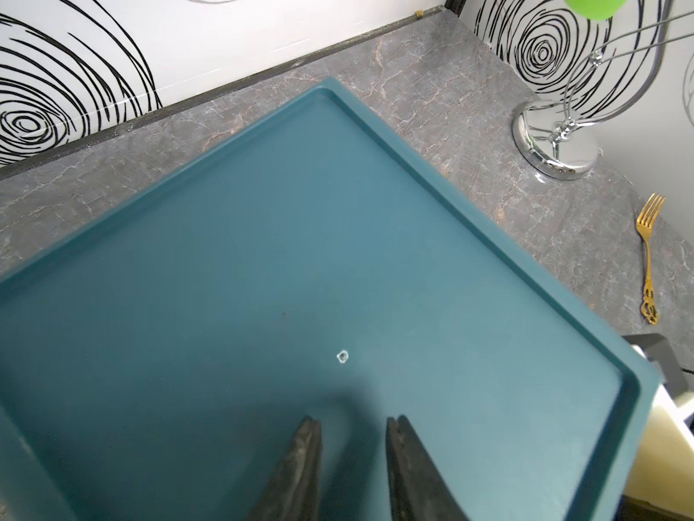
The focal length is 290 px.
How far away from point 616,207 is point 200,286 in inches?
24.41

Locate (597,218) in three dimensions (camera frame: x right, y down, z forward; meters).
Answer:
(0.399, -0.063, 0.453)

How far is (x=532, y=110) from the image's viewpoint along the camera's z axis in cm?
49.9

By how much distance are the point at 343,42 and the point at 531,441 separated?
60.4 centimetres

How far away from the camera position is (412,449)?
74 millimetres

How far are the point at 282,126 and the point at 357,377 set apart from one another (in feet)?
0.39

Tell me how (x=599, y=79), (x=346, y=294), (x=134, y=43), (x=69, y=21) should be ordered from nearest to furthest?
(x=346, y=294)
(x=69, y=21)
(x=134, y=43)
(x=599, y=79)

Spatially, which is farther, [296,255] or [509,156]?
[509,156]

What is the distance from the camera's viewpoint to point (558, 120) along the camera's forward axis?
49.7 centimetres

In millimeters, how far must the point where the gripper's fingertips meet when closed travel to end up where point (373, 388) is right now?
13

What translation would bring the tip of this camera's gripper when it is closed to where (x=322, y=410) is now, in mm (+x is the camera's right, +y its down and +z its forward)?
(-11, -4, 3)

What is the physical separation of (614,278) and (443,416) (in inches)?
18.92

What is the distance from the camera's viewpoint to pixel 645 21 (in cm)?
44.0

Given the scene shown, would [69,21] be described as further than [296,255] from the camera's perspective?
Yes

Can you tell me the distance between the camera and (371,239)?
0.418 feet

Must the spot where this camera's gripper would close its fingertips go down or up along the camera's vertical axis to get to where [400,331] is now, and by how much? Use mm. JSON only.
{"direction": "up", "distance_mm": 26}

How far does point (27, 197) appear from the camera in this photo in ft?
1.11

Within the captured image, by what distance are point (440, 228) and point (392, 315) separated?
0.05 meters

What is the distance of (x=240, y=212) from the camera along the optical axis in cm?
12.9

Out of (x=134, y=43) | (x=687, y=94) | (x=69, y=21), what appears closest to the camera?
(x=69, y=21)

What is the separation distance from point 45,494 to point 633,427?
0.622 feet

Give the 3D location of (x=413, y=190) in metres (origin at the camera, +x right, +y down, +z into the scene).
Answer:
(0.032, -0.031, 0.139)

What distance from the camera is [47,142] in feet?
1.24

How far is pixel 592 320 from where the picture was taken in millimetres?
115

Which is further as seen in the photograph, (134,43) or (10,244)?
(134,43)

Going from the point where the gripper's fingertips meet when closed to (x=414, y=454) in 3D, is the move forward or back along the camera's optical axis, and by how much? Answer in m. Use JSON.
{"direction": "back", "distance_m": 0.022}

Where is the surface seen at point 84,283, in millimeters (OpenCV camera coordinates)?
(-100, 8, 113)
